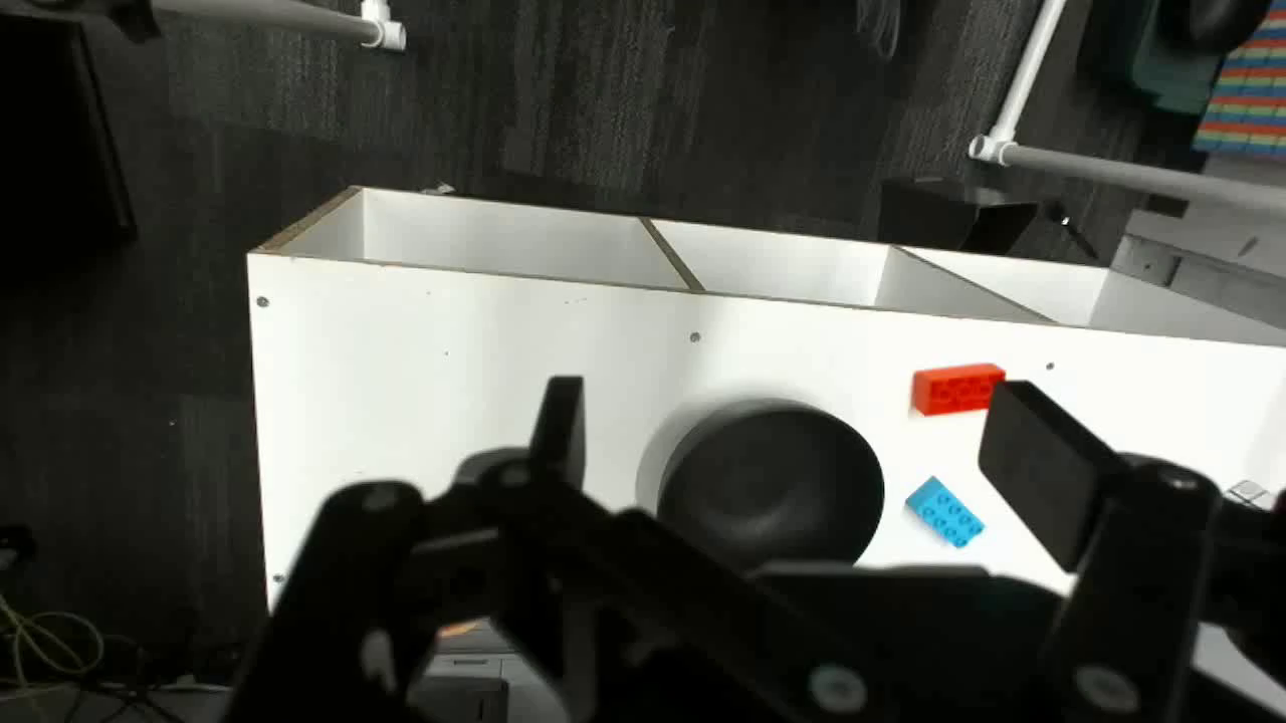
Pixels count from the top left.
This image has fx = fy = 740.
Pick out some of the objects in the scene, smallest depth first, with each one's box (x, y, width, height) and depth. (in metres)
1. red toy brick: [912, 364, 94, 52], 0.581 m
2. black bowl: [658, 402, 226, 169], 0.591 m
3. blue toy brick: [907, 477, 78, 71], 0.617 m
4. black box: [878, 177, 160, 78], 1.254 m
5. white pipe frame: [969, 0, 317, 218], 1.359 m
6. yellow cable: [0, 594, 105, 127], 1.496 m

